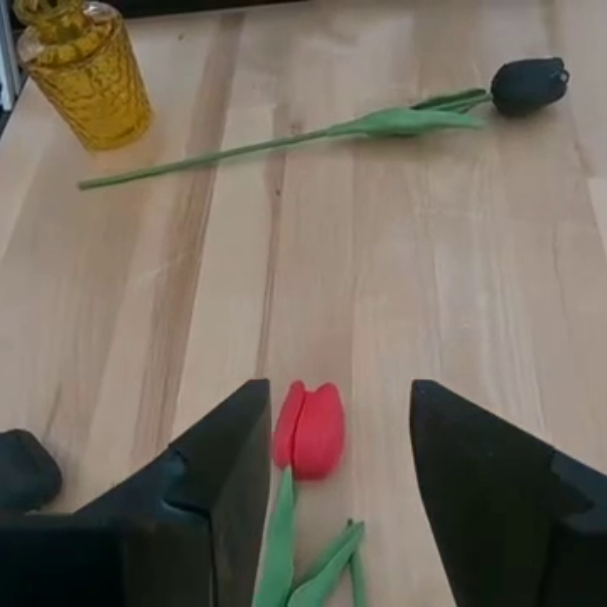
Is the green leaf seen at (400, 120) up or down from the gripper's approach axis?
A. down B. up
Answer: B. up
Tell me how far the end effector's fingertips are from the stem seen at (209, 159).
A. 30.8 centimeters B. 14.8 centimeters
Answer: A. 30.8 centimeters
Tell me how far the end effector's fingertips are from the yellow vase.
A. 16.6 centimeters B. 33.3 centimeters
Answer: B. 33.3 centimeters
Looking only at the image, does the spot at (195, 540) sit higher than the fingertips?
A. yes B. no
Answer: B. no
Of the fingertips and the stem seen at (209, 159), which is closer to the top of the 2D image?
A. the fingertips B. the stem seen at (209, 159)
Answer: B. the stem seen at (209, 159)
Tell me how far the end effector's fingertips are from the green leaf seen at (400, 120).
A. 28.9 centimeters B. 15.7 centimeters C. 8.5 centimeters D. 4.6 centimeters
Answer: A. 28.9 centimeters
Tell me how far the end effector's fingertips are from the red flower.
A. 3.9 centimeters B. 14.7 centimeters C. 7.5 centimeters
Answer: B. 14.7 centimeters
